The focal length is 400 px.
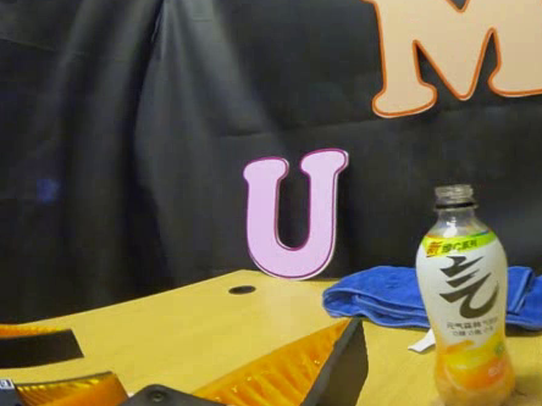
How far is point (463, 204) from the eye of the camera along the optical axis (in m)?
0.247

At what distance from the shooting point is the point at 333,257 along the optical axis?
93.8 cm

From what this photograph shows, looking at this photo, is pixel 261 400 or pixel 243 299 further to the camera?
pixel 243 299

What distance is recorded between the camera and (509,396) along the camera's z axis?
264mm

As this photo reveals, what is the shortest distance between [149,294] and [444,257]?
3.874 feet

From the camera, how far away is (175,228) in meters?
1.228

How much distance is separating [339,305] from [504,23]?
70.9cm

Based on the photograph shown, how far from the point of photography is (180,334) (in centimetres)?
61.5

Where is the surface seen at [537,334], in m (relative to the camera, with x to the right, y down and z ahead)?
(0.297, 0.198, 0.372)

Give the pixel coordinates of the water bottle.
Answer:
(466, 309)

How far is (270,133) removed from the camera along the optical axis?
3.493 ft

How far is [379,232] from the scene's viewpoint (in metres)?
0.876

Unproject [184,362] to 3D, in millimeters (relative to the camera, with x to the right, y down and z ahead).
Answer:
(-146, 242, 504)

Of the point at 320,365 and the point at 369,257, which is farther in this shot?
the point at 369,257

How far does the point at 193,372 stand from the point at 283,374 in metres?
0.412

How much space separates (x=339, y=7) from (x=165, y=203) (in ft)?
2.689

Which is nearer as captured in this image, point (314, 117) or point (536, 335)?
point (536, 335)

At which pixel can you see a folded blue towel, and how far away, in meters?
(393,295), 0.572 meters

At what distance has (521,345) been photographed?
0.360 meters
